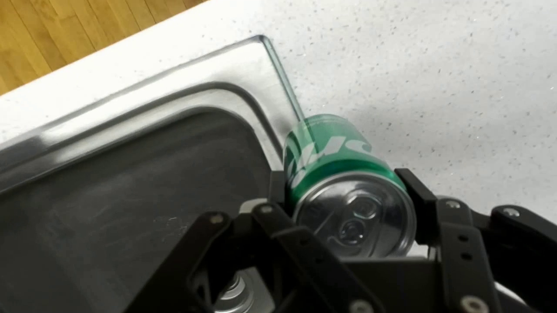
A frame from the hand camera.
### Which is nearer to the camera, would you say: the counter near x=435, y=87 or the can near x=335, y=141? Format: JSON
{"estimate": "can"}

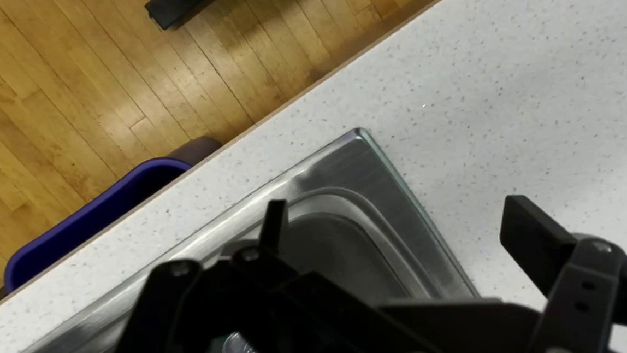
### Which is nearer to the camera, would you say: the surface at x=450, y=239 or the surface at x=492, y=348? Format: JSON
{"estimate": "surface at x=492, y=348"}

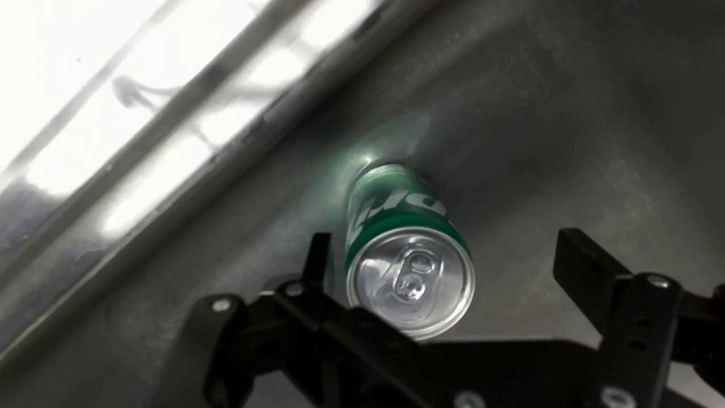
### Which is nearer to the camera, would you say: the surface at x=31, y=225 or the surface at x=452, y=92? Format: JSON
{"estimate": "surface at x=31, y=225"}

